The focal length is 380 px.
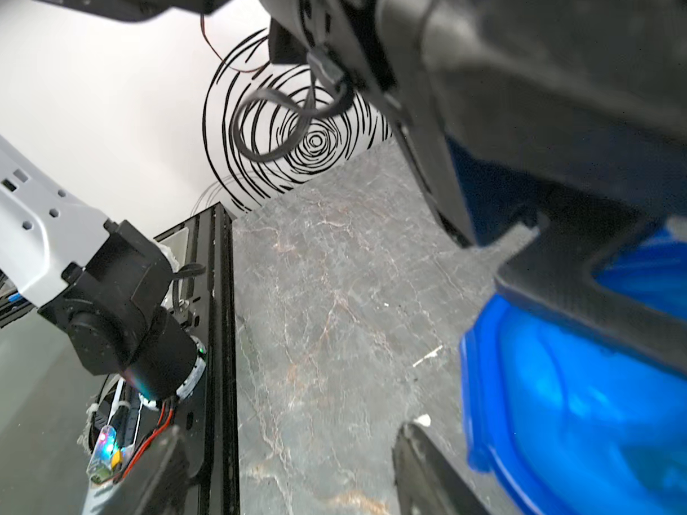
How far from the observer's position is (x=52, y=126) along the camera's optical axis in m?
0.475

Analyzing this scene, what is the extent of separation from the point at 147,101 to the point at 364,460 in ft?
1.649

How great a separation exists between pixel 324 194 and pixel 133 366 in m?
0.302

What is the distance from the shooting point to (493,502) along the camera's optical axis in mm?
223

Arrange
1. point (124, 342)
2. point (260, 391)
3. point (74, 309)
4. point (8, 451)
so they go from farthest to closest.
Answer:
1. point (8, 451)
2. point (260, 391)
3. point (124, 342)
4. point (74, 309)

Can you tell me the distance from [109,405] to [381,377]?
0.270m

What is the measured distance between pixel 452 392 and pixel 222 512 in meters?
0.174

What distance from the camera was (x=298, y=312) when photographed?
37.0cm

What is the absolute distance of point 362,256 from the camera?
1.291ft

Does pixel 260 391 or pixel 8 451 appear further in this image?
pixel 8 451

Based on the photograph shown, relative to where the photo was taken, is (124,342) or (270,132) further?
(270,132)

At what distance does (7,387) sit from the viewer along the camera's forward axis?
0.452 m

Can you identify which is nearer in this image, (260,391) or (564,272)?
(564,272)

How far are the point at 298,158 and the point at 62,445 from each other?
45.7 centimetres

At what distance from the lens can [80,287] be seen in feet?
0.777

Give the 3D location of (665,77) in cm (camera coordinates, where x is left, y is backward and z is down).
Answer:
(-2.8, -3.7, -1.5)

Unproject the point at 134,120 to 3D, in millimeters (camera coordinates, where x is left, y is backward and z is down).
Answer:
(307, -504, -187)

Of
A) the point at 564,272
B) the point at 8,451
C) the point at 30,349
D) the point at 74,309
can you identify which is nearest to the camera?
the point at 564,272

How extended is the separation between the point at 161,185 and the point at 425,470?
0.593 metres

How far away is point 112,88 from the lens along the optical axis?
0.474 metres

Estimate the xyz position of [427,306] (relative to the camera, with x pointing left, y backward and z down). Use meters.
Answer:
(-0.065, -0.324, 0.036)

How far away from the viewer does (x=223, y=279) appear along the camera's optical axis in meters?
0.453

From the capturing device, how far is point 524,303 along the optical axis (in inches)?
4.23
